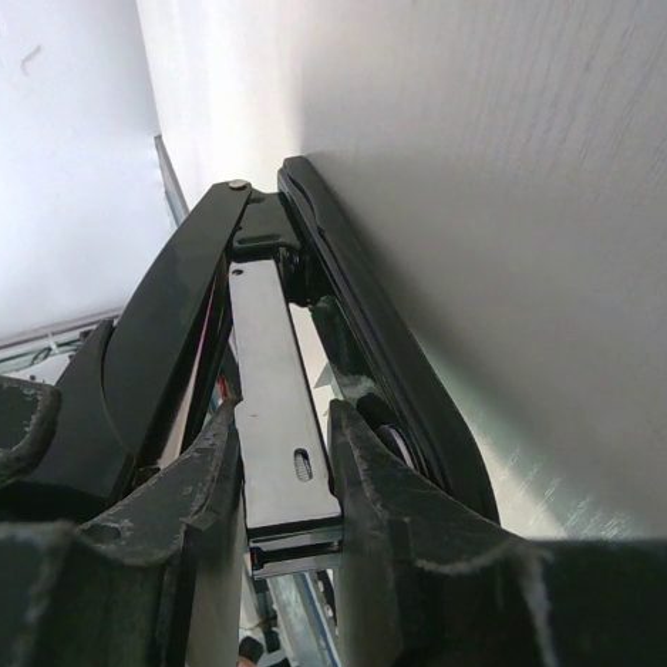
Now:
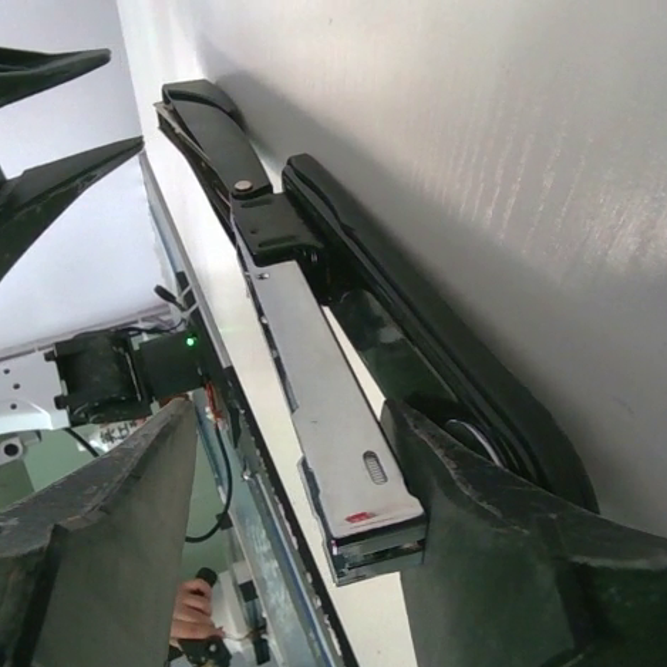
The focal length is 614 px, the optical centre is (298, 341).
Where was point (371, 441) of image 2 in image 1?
moved
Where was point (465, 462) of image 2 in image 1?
on the gripper
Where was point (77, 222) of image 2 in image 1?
[91, 206]
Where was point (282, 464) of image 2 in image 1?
hidden
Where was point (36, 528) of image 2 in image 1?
on the gripper
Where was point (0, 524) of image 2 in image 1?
on the gripper
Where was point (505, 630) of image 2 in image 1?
on the gripper
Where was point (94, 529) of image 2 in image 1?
on the gripper
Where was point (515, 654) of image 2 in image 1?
on the gripper
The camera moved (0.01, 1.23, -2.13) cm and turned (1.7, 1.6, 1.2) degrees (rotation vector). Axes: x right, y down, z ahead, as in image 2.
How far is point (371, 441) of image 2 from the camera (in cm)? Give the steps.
In image 1: it moved, so can't triangulate
Depth by eye ≈ 12.4 cm
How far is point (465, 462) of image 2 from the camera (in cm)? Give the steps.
In image 1: it moves with the camera, so can't triangulate
Depth by eye ≈ 10.0 cm
